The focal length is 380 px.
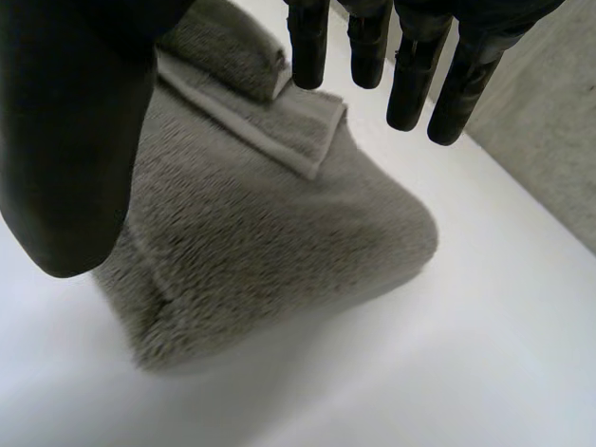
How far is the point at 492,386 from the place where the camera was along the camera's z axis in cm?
26.6

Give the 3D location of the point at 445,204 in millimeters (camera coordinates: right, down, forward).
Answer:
(155, -20, 395)

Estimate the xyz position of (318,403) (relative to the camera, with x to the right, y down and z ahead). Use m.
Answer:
(0.012, 0.105, 0.216)

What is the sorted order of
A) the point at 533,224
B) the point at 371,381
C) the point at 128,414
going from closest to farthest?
the point at 128,414
the point at 371,381
the point at 533,224

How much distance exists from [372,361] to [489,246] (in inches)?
8.18

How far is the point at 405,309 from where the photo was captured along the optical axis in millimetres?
279

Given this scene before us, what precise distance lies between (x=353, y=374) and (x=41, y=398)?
0.168 m

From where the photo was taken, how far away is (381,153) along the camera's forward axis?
411 millimetres

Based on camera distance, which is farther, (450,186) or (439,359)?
(450,186)

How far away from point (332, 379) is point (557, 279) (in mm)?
319

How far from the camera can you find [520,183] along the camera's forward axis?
59.1 centimetres

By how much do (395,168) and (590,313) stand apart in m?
0.252

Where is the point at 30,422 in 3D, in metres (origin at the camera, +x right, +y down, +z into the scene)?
(-0.118, 0.088, 0.163)

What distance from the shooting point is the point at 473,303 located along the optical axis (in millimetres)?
308

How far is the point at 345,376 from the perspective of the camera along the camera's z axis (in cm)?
23.2

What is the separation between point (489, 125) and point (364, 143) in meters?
0.328

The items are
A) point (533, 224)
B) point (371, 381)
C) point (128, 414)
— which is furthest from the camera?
point (533, 224)

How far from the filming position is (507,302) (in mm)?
326

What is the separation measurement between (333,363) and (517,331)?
0.572 feet

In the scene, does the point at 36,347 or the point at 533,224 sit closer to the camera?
the point at 36,347

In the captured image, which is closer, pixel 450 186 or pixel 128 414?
pixel 128 414

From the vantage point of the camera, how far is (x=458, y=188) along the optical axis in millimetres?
445

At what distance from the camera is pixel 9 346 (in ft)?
0.585
